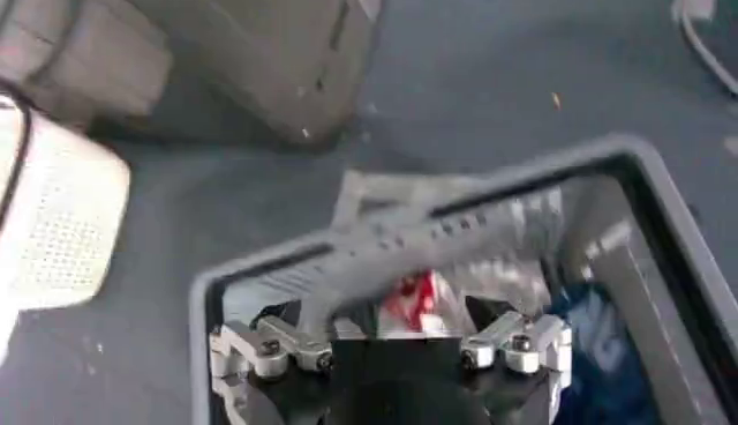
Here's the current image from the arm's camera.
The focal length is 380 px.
(1) Depth estimate for point 557,148, please. Report lengths in centimeters.
Solution: 47.6 centimeters.
